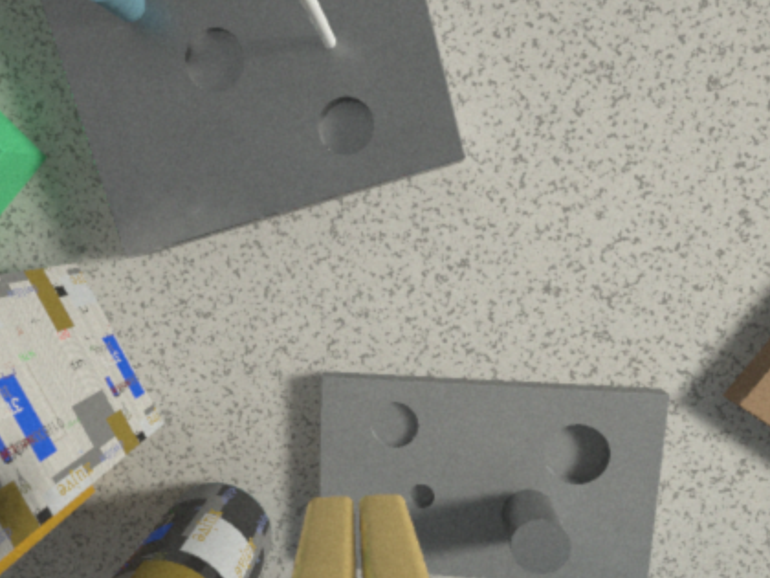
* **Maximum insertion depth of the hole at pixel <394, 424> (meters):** 0.003
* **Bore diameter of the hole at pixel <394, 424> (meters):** 0.022
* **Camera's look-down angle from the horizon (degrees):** 82
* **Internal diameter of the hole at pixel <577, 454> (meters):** 0.028
